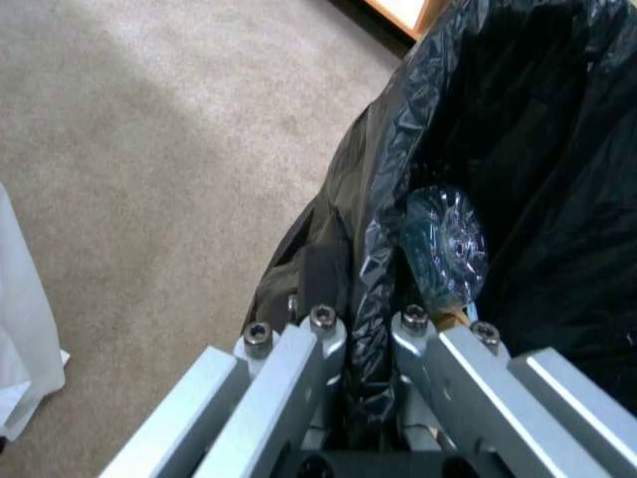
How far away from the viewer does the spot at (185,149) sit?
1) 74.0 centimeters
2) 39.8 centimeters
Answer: 1) 74.0 centimeters
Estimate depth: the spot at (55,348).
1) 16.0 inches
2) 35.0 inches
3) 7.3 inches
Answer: 1) 16.0 inches
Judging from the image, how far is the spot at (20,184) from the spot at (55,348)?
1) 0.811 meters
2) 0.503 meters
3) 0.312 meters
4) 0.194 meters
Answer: 3) 0.312 meters
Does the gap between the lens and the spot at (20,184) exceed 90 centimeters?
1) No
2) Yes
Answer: 1) No
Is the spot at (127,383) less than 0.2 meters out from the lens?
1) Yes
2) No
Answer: 2) No
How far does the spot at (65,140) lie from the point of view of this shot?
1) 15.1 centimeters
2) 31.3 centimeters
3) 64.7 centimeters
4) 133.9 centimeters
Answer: 3) 64.7 centimeters
